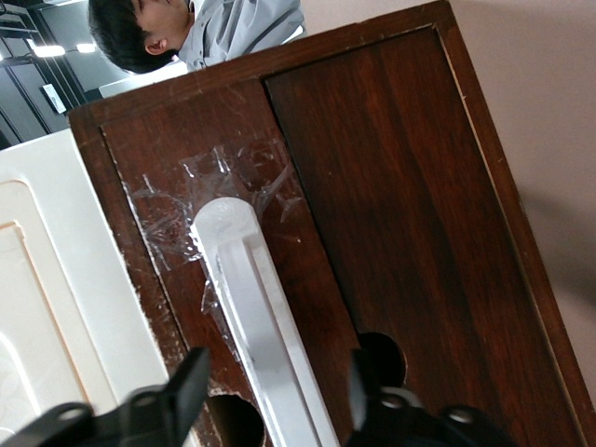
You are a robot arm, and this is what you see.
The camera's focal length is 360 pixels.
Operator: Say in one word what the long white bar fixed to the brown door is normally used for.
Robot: Pulling
Operator: hand lined up w/ the long white bar handle located at <252, 308> to within 0.03m? Yes or no?
Robot: Yes
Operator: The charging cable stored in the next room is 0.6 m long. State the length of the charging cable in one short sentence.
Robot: The charging cable is 0.6 m long.
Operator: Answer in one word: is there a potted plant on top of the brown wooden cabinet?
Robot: No
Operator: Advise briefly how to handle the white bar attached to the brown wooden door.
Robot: Grip it firmly and pull gently.
